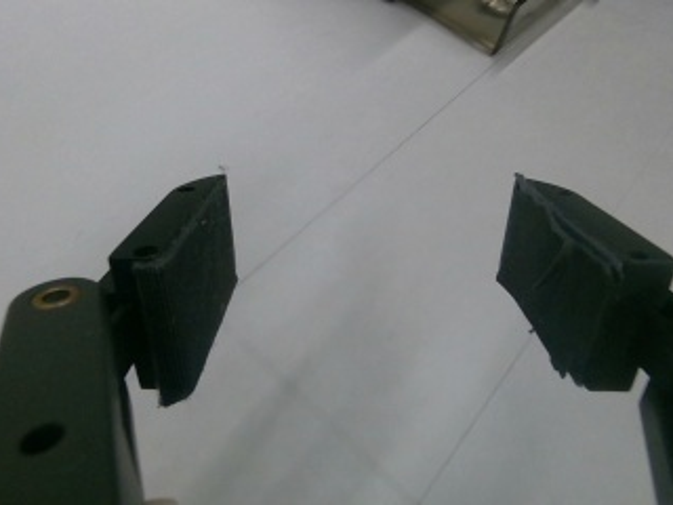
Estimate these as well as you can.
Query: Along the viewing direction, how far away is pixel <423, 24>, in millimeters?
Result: 264 mm or so.
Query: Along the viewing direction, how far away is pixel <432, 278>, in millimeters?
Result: 178 mm or so.
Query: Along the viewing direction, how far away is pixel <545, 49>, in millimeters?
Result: 258 mm or so.
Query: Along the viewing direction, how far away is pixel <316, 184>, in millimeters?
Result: 199 mm or so.
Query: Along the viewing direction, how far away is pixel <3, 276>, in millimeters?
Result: 168 mm or so.
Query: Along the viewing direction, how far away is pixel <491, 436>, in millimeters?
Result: 148 mm or so.
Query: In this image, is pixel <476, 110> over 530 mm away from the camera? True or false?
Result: false
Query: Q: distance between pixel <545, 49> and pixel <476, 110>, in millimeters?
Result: Somewhere around 73 mm.
